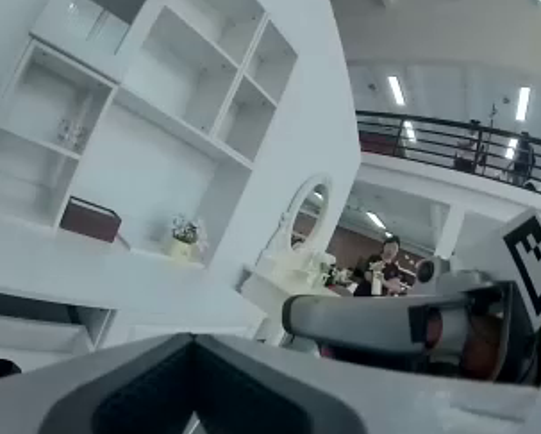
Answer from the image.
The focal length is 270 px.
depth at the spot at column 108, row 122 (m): 0.84
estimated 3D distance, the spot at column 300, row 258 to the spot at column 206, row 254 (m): 1.05
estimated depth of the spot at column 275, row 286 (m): 1.73
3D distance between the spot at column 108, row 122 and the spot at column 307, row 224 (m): 1.93
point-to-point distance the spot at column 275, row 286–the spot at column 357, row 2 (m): 5.76
